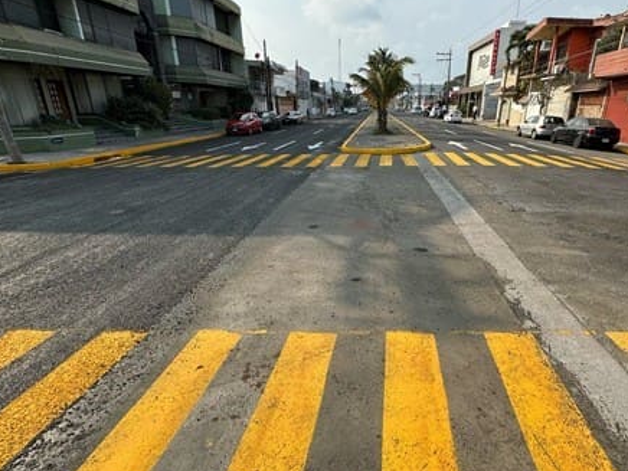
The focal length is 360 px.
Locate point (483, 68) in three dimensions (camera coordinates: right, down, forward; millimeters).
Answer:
(24186, -23642, 47876)

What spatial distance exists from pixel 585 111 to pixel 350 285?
91.4 feet

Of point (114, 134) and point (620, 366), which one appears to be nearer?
point (620, 366)

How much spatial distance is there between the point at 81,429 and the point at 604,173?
1337 cm

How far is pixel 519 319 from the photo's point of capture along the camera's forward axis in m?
3.12

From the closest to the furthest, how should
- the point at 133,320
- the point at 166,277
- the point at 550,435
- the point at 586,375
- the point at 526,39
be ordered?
1. the point at 550,435
2. the point at 586,375
3. the point at 133,320
4. the point at 166,277
5. the point at 526,39

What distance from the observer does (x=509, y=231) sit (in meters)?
5.41

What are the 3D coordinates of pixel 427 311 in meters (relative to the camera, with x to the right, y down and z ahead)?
(1.13, 0.75, 3.35)

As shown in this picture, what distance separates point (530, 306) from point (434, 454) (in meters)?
2.13

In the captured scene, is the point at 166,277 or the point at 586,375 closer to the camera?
the point at 586,375

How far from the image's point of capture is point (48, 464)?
219cm

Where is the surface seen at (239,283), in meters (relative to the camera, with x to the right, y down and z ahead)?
(-0.81, 0.55, 4.25)

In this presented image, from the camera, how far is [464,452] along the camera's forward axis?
6.24 ft

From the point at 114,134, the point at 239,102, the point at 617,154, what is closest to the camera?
the point at 617,154

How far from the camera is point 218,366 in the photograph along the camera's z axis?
2872 millimetres

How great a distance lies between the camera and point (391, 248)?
16.3ft

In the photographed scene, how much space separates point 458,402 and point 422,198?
5.91 metres

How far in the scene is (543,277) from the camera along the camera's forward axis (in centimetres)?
387

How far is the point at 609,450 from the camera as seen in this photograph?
1.79 meters

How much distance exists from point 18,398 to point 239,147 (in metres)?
17.9

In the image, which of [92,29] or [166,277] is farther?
[92,29]

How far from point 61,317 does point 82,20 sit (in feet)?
83.3

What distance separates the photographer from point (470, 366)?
2.58 metres
